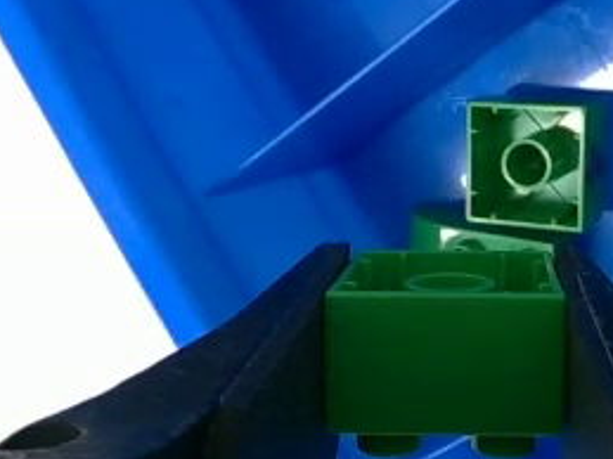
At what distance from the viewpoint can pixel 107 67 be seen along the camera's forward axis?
0.777ft

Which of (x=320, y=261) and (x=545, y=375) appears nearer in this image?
(x=545, y=375)

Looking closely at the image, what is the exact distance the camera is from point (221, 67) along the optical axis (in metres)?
0.269

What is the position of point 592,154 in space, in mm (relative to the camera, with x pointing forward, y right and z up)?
(223, 71, 18)

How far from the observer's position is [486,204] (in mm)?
234

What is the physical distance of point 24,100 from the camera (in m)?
0.354

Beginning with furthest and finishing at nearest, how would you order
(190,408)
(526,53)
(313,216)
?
(313,216) → (526,53) → (190,408)

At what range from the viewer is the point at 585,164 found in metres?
0.216

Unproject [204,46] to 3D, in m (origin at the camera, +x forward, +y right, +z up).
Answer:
(0.268, -0.028, 0.052)

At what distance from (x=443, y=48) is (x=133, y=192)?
79 millimetres

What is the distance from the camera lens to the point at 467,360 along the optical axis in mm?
120

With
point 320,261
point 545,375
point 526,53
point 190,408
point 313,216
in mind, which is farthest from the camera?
point 313,216

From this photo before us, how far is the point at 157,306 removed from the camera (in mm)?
222

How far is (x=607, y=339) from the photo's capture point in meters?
0.100

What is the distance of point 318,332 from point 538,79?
0.142 m

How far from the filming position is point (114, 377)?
1.171ft

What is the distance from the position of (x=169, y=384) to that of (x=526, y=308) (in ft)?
0.154

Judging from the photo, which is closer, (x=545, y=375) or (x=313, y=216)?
(x=545, y=375)

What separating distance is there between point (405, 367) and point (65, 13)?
15.2 centimetres

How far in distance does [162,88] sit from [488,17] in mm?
86

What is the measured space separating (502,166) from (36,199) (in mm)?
197

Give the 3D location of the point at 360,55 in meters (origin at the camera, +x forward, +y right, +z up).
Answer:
(0.271, 0.016, 0.051)
